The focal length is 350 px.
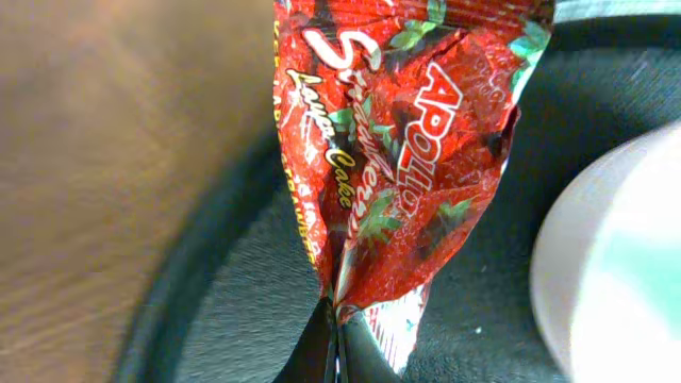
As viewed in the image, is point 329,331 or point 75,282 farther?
point 75,282

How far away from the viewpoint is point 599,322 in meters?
0.130

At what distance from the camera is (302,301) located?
13.6 centimetres

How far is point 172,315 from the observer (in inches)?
5.24

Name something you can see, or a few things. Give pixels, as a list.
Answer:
- red wrapper (394, 160)

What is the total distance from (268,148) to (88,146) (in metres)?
0.076

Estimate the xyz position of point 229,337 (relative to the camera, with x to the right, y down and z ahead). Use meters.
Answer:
(-0.045, 0.058, 0.137)

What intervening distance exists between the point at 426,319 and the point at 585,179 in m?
0.081

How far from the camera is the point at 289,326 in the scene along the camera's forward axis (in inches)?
5.38

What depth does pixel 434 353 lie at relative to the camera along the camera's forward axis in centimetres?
13.4

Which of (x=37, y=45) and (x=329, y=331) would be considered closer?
(x=329, y=331)

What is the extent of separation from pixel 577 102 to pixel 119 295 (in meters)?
0.197

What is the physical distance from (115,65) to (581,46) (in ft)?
0.597

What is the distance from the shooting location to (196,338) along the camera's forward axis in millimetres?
136

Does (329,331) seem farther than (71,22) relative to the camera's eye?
No

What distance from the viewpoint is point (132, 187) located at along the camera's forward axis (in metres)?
0.141

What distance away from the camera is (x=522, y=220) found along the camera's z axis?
132 millimetres

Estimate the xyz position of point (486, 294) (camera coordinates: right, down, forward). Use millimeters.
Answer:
(56, 39, 133)
